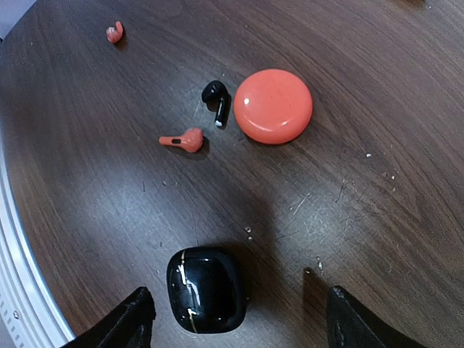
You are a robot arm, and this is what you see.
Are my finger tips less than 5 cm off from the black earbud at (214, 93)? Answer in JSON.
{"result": false}
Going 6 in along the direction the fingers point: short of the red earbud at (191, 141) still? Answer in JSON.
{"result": false}
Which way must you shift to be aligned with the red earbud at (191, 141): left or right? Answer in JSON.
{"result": "left"}
